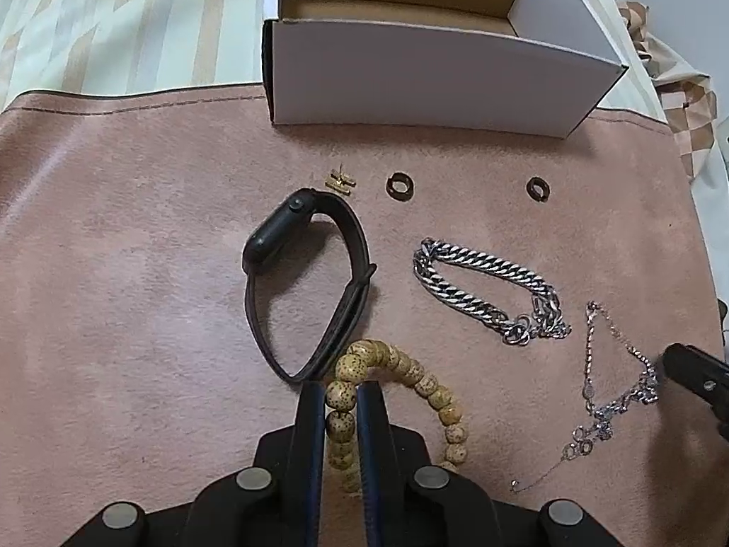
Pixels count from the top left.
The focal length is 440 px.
For a 0.1 metres opening, is the black smartwatch narrow enough? Answer in JSON. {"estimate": true}
What is the distance between the camera and the box? Answer in m. Answer in JSON. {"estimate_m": 0.160}
What depth does the camera see the black smartwatch at? Answer in m. Answer in JSON. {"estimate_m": 0.163}
